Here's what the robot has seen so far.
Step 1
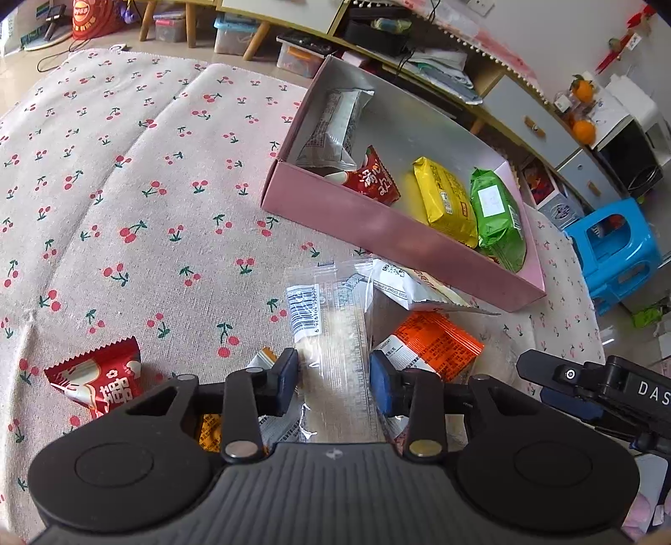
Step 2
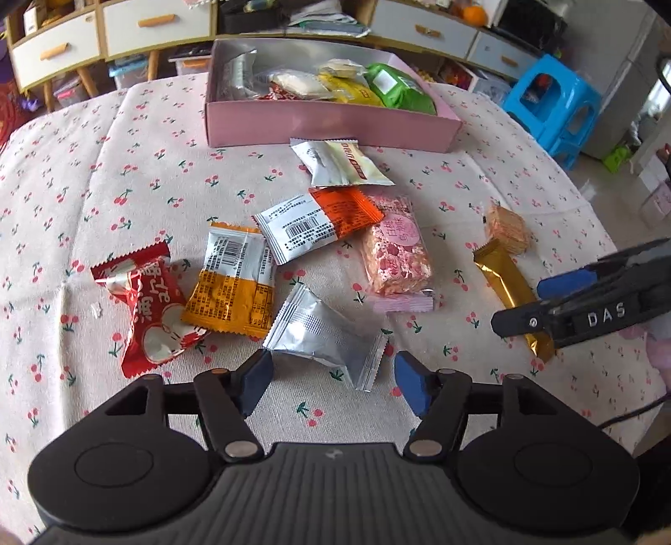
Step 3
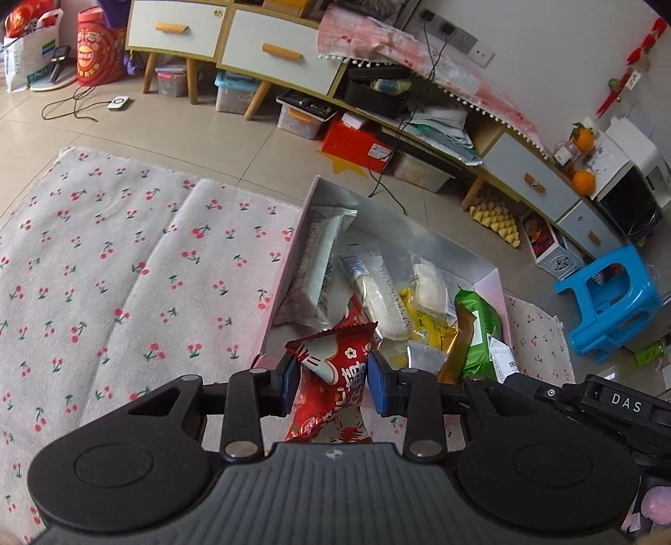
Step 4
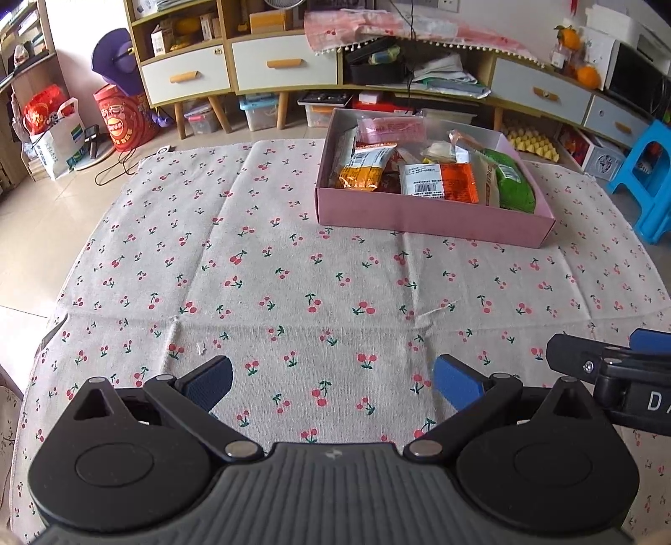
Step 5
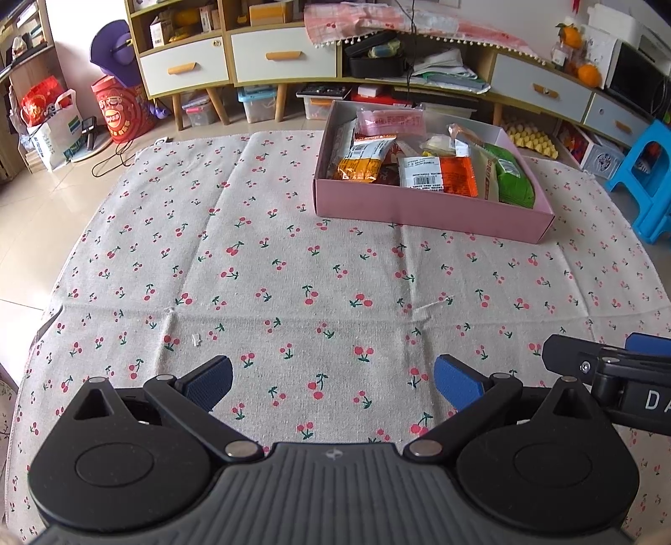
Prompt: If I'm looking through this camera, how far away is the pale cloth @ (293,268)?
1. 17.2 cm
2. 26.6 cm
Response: 2.

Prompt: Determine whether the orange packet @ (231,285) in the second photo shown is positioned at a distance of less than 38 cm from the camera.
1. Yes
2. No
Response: 1.

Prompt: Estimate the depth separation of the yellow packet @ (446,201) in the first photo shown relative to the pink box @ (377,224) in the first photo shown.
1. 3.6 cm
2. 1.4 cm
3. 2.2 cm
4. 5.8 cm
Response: 4.

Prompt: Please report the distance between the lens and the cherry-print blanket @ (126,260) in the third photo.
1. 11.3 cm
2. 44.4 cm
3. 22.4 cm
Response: 3.

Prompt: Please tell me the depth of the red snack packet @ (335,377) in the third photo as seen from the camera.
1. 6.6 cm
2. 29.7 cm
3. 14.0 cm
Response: 3.

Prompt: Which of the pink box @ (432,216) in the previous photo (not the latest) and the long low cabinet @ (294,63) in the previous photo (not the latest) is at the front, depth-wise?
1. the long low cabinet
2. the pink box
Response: 2.

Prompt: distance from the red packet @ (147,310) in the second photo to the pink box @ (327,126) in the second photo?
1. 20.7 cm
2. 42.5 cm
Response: 1.

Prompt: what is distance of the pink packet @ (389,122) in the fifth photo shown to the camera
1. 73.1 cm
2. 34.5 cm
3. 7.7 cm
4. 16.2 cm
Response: 2.

